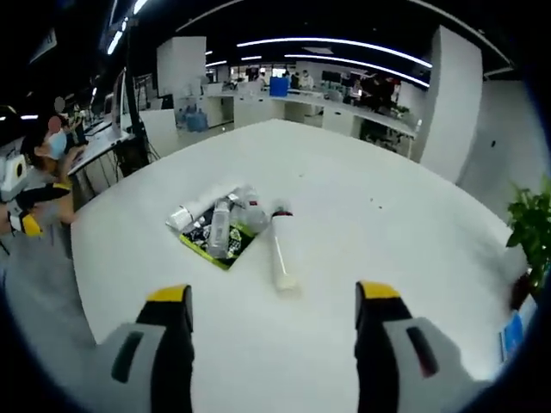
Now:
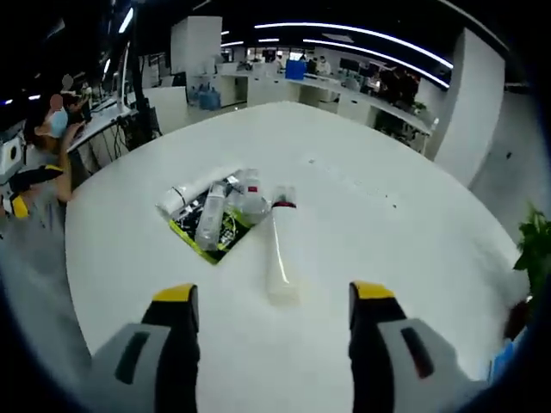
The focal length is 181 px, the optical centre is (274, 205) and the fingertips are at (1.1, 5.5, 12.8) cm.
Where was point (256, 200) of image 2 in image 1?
[257, 212]
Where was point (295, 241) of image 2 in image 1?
[295, 243]
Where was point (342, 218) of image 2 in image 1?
[336, 223]
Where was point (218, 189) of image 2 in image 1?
[222, 205]
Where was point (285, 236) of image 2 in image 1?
[285, 240]
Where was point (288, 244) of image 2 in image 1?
[289, 247]
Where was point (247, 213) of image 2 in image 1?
[250, 224]
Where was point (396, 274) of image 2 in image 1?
[393, 268]
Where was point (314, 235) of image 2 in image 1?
[311, 238]
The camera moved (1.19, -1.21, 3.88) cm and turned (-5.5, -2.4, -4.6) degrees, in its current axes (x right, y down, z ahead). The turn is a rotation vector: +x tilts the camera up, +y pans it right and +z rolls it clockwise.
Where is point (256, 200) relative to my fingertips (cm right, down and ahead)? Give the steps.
Same point in image 1: (257, 212)
Lens distortion: small
Without the rotation = (257, 212) rotated by (5.5, 2.4, 4.6) degrees = (265, 194)
Parallax in x = 265 - 256 = 9 px, too small to triangulate
Depth by eye ~ 27.5 cm
Right of the camera = (x - centre x) * depth / focal length = (256 - 274) * 27.5 / 181 = -2.7 cm
Down from the camera = (y - centre y) * depth / focal length = (200 - 205) * 27.5 / 181 = -0.8 cm
Offset = (right, down, depth) - fingertips = (-2.7, -0.8, 27.5) - (1.1, 5.5, 12.8) = (-3.8, -6.3, 14.7) cm
Is that point where the fingertips would close? no
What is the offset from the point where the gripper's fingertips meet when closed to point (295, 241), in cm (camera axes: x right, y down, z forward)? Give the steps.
Same point in image 1: (295, 243)
Lens distortion: small
Without the rotation = (295, 243) rotated by (5.5, 2.4, 4.6) degrees = (300, 227)
Parallax in y = 227 - 241 = -14 px
Pixels from centre = 227 - 205 = 22 px
Depth = (focal length * move down - pixels from centre * move ahead) / parallax = (181 * (-1.21) - 22 * 3.88) / (-14) = (-219.01 - 85.36) / (-14) = -304.37 / (-14) = 21.7 cm
Right of the camera = (x - centre x) * depth / focal length = (295 - 274) * 21.7 / 181 = 2.5 cm
Down from the camera = (y - centre y) * depth / focal length = (241 - 205) * 21.7 / 181 = 4.3 cm
Offset = (right, down, depth) - fingertips = (2.5, 4.3, 21.7) - (1.1, 5.5, 12.8) = (1.4, -1.2, 8.9) cm
Is that point where the fingertips would close? no
